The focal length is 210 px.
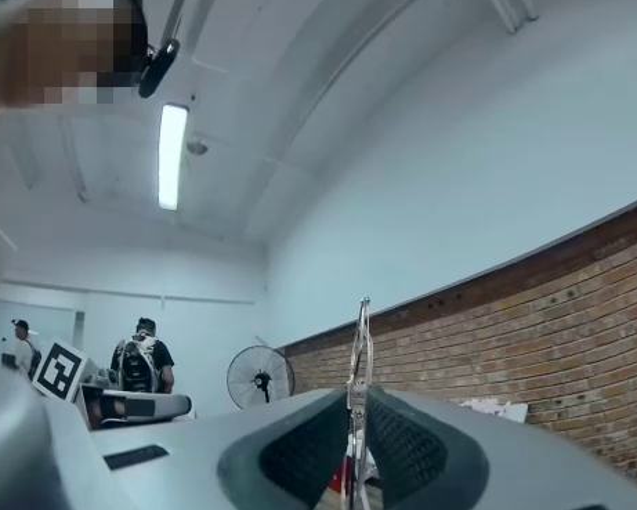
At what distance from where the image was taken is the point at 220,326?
104.98 inches

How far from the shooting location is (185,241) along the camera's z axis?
117.02 inches

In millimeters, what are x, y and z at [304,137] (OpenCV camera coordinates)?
(-163, -1146, 1974)

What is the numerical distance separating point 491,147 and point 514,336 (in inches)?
38.55

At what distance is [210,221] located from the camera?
2.97 meters

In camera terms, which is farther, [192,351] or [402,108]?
[192,351]

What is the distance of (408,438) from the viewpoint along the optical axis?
0.199ft

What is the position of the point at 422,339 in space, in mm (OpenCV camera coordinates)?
(626, 515, 1105)

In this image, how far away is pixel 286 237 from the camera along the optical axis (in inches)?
111.82

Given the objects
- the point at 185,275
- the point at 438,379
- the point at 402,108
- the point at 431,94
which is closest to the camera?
the point at 438,379

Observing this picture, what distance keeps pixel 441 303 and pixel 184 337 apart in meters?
2.86

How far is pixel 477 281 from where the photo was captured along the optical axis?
2.931ft

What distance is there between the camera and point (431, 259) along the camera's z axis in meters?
1.03

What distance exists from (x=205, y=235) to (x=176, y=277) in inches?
30.62

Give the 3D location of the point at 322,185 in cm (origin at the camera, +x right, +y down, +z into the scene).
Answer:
(3.2, -74.5, 224.8)

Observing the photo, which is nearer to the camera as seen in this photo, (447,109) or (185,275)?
(447,109)

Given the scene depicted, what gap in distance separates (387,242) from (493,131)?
910mm

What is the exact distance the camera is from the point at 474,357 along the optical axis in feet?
2.65

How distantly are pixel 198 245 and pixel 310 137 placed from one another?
221.8 centimetres

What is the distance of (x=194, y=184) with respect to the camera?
2358mm

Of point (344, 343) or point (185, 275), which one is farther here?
point (185, 275)

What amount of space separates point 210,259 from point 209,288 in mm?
446

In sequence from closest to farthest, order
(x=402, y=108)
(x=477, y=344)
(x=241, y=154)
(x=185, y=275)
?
(x=477, y=344) → (x=402, y=108) → (x=241, y=154) → (x=185, y=275)
